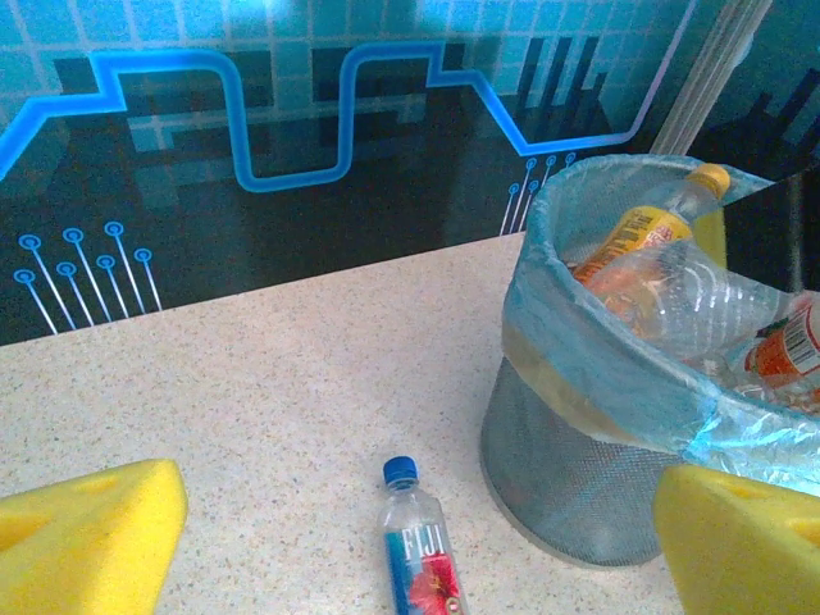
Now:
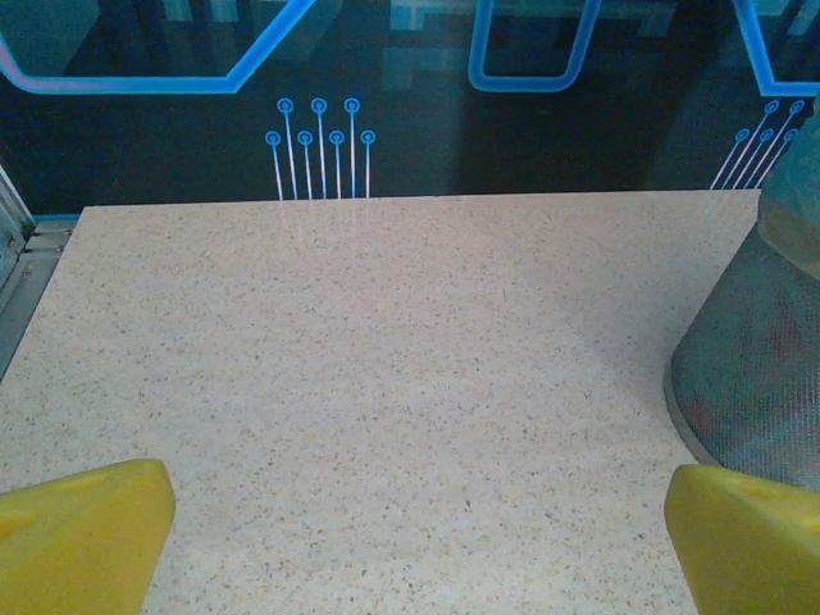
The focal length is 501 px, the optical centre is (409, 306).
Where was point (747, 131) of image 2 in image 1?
[517, 185]
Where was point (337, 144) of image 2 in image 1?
[108, 267]
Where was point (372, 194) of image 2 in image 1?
[164, 306]
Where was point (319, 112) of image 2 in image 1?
[76, 241]
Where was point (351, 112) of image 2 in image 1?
[115, 235]
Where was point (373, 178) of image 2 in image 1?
[161, 292]
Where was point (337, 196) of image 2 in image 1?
[125, 317]
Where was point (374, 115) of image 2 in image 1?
[144, 234]
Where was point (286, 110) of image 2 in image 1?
[33, 246]
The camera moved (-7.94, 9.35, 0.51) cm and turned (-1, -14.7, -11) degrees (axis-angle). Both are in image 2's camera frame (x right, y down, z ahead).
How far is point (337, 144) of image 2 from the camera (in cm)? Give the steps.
In image 1: (108, 267)
Lens distortion: small
Without the rotation = (108, 267) rotated by (1, 14.7, 11) degrees = (273, 223)
Shift in y = 223 − 144 = 79 px
Pixels from centre = 223 − 306 = -83 px
Depth = (focal length × move down − pixels from centre × move ahead) / shift = (501 × 9.35 − (-83) × 0.51) / 79 = (4684.35 − (-42.33)) / 79 = 4726.68 / 79 = 59.8 cm
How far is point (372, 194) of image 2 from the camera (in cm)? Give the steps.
In image 1: (164, 306)
Lens distortion: small
Without the rotation = (164, 306) rotated by (1, 14.7, 11) degrees = (312, 266)
Shift in y = 266 − 194 = 72 px
Pixels from centre = 266 − 306 = -40 px
Depth = (focal length × move down − pixels from centre × move ahead) / shift = (501 × 9.35 − (-40) × 0.51) / 72 = (4684.35 − (-20.4)) / 72 = 4704.75 / 72 = 65.3 cm
